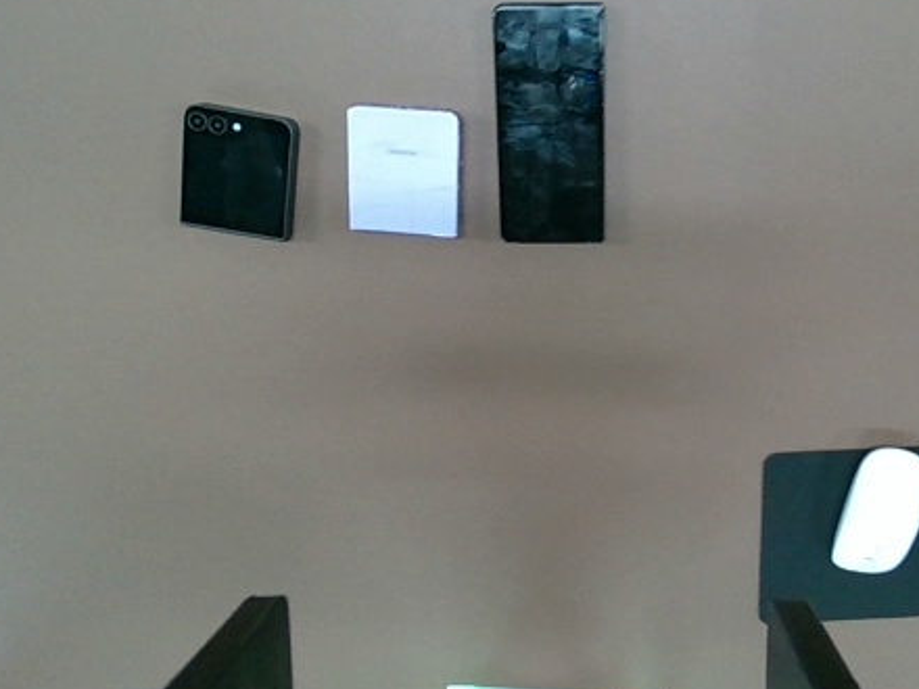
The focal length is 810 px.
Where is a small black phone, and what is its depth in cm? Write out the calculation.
Pixel: (243, 172)
Opposite edges: (234, 233), (242, 110)
Apparent span = sqrt((242 - 234)^2 + (233 - 110)^2) = 123 px
Physical span: about 8.3 cm
Depth = focal length * physical span / apparent span = 810 * 8.3 / 123 = 54.7 cm
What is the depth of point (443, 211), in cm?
55.7
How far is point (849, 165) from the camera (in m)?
0.556
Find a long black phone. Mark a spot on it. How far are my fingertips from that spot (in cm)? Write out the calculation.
Where the fingertips would meet: pixel (530, 617), depth: about 16.4 cm
Long black phone: pixel (550, 126), depth: about 53.8 cm
Ahead = object depth - fingertip depth = 53.8 - 16.4 = 37.4 cm
Right of the fingertips: about -1.0 cm
Down from the fingertips: about -18.5 cm
Straight-line distance = sqrt(ahead^2 + right^2 + down^2) = sqrt(37.4^2 + (-1.0)^2 + (-18.5)^2) = 41.7 cm
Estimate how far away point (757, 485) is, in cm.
63.5
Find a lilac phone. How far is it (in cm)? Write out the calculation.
Pixel: (406, 172)
Opposite edges: (404, 107), (404, 234)
Apparent span = 234 - 107 = 127 px
Physical span: about 8.6 cm
Depth = focal length * physical span / apparent span = 810 * 8.6 / 127 = 54.9 cm
